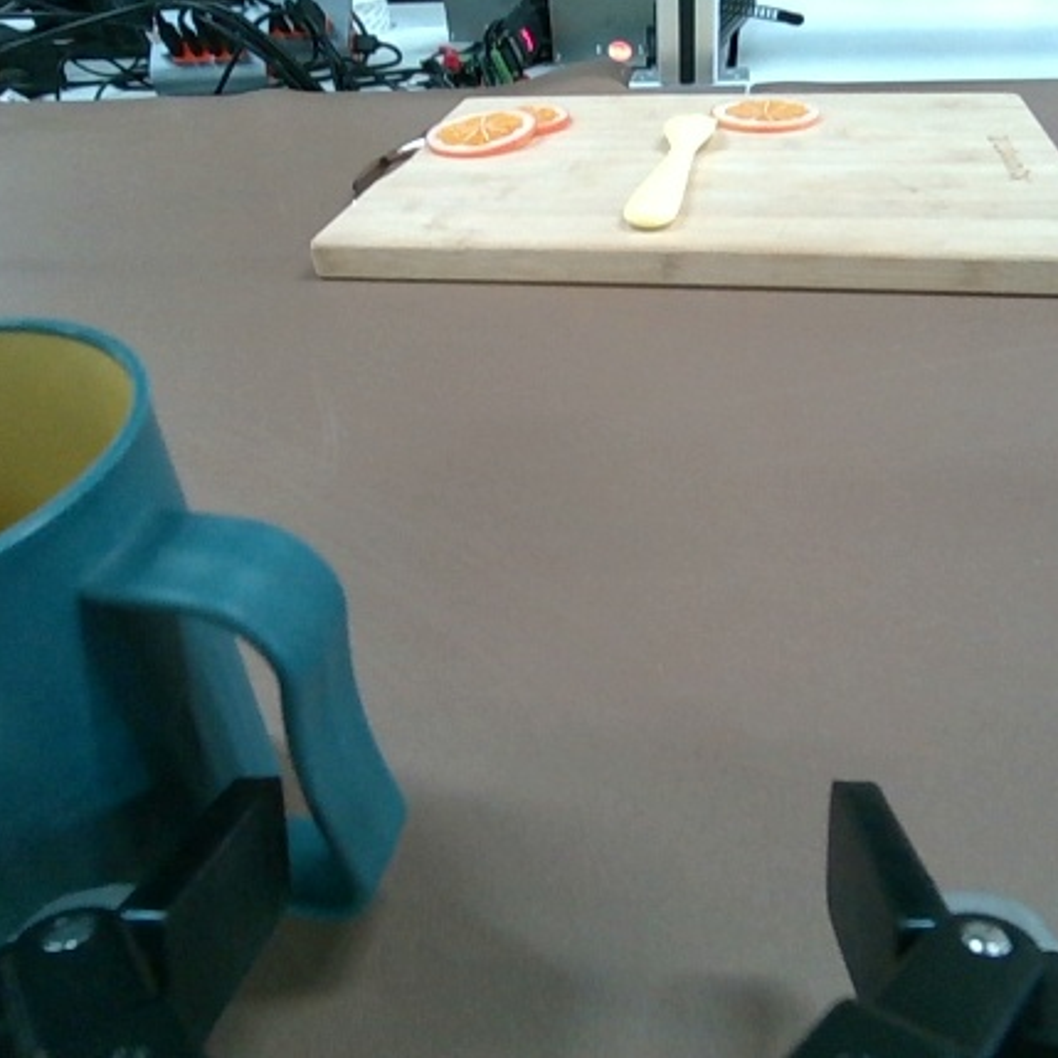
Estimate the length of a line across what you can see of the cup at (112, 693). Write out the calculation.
Real size: about 8.3 cm
Edges: (112, 339), (112, 886)
Size in the image = 886 - 339 = 547 px
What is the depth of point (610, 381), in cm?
33.0
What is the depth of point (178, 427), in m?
0.32
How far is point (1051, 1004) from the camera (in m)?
0.10
